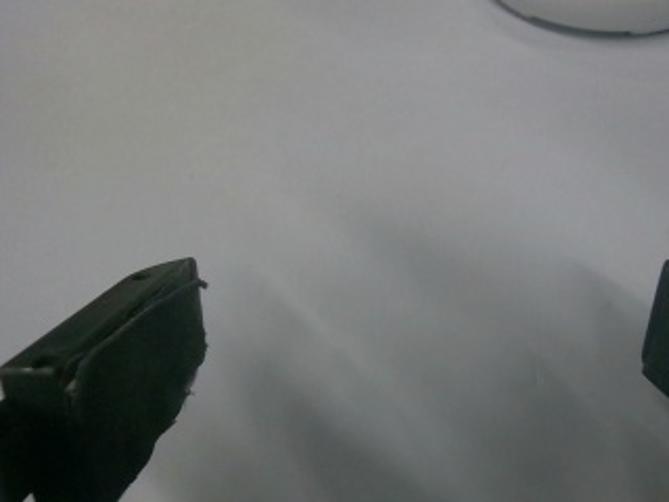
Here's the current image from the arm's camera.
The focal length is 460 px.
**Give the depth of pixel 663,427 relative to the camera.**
About 3.9 in.

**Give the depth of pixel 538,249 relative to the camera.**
About 5.1 in.

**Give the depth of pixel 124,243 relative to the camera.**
About 6.1 in.

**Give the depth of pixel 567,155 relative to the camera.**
About 5.7 in.

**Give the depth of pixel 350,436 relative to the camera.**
About 4.4 in.

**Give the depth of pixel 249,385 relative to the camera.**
About 4.8 in.

